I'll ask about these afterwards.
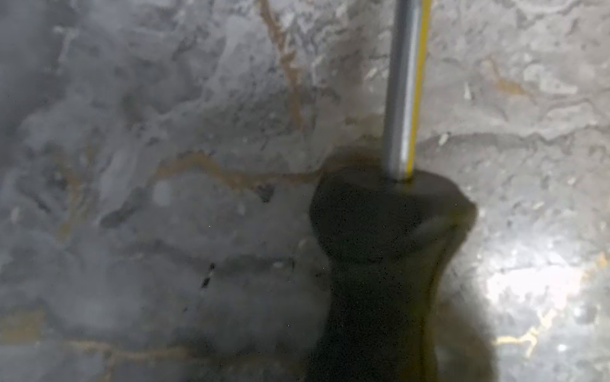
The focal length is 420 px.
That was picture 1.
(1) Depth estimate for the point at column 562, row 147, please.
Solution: Around 8.2 cm
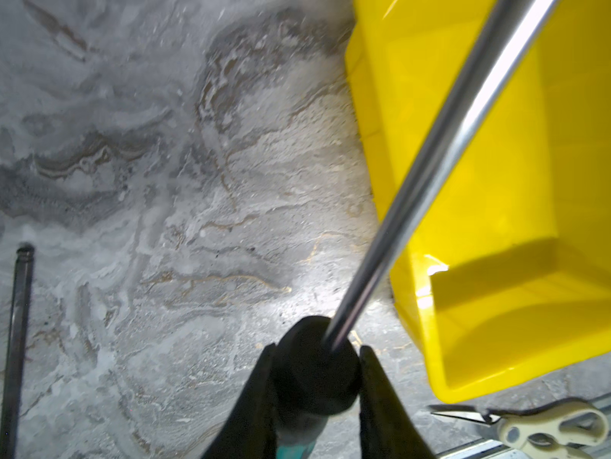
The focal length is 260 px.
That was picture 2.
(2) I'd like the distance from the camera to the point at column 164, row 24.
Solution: Around 18.5 cm
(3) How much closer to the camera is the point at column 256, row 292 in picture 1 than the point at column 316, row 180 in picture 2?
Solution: 11.2 cm
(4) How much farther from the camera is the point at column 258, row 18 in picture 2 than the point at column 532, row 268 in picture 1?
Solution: 9.8 cm
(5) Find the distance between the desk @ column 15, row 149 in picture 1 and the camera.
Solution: Around 9.1 cm
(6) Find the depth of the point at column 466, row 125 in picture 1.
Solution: Around 8.3 cm
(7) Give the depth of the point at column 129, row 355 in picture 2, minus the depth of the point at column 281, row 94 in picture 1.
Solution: 14.0 cm
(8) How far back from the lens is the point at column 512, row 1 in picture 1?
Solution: Around 7.7 cm
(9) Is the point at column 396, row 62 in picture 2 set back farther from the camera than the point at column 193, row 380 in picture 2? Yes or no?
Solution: No
